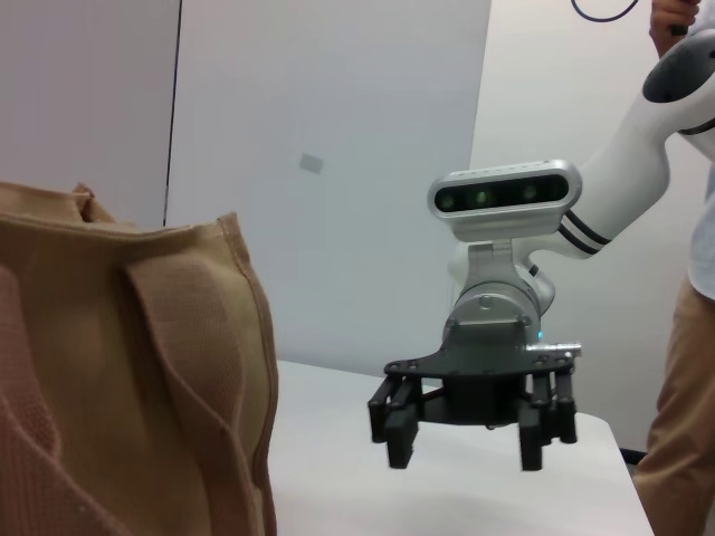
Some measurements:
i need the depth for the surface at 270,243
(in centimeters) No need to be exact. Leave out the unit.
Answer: 95
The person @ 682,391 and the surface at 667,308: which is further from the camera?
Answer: surface at 667,308
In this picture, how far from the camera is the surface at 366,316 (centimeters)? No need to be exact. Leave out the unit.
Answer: 94
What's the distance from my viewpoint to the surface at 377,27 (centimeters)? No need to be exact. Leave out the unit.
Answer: 89
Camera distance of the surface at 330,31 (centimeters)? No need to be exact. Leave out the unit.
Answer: 89
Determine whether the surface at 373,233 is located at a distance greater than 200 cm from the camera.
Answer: No.
